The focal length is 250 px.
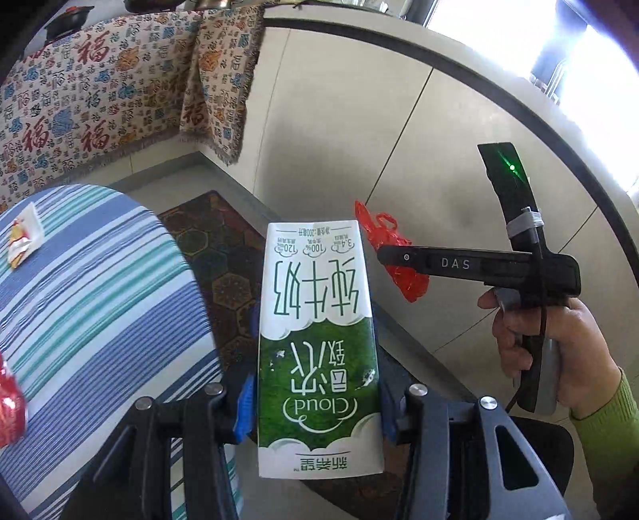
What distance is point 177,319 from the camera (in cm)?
18.4

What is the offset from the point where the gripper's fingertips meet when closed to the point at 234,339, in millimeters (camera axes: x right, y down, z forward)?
(-220, 142, 506)

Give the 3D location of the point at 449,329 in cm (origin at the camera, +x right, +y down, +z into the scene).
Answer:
(36.1, 14.2, 57.0)

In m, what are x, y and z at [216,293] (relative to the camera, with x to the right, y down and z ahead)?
(-0.299, 0.053, 0.705)

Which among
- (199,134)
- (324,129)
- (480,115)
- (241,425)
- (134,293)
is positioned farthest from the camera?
(199,134)

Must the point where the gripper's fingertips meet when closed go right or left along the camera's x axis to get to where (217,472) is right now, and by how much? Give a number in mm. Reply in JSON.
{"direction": "left", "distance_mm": 23}

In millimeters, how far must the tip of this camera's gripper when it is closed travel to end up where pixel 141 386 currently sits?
142

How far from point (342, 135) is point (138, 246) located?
0.50m

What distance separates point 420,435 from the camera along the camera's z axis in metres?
0.05

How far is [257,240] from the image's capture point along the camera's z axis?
2.885 ft

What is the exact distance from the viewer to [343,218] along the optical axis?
2.113 feet

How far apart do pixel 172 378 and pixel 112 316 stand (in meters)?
0.08

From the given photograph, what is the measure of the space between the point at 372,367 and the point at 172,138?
1.15 m

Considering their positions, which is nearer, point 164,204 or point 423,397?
point 423,397

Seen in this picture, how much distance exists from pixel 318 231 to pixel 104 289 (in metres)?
0.21

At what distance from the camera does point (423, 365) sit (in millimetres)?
696

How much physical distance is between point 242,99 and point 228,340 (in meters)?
0.76

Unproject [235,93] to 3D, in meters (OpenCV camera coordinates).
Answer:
(-0.259, -0.596, 0.604)

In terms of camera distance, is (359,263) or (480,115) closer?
(359,263)

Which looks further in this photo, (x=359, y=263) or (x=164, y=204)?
(x=164, y=204)

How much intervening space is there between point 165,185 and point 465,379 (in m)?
1.41

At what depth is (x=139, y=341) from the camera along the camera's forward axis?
0.524 ft

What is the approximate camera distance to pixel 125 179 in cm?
76.4

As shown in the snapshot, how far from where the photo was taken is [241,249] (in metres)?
0.83

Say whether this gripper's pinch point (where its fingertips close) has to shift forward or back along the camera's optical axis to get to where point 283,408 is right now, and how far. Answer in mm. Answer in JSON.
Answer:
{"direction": "back", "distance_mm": 51}

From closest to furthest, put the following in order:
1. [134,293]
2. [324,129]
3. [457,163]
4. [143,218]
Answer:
[134,293]
[143,218]
[457,163]
[324,129]

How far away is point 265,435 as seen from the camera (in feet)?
0.24
